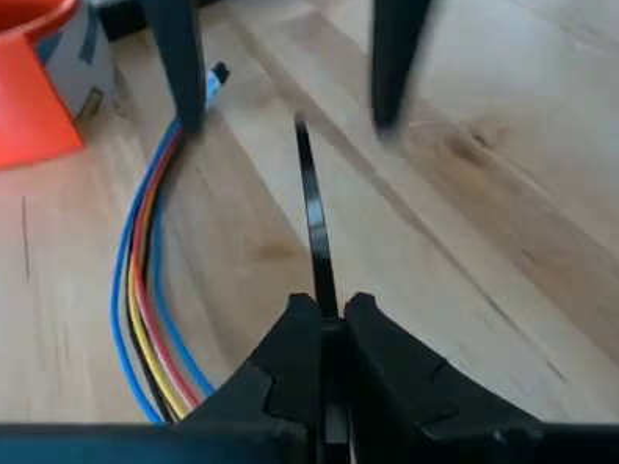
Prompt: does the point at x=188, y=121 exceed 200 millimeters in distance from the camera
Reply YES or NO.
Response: NO.

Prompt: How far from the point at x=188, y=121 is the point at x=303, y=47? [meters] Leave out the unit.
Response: 0.19

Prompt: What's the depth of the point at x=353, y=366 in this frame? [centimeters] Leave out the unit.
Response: 9

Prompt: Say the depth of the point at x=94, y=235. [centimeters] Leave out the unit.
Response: 21

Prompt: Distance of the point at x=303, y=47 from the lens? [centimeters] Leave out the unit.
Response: 29

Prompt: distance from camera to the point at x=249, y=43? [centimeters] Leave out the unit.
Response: 30

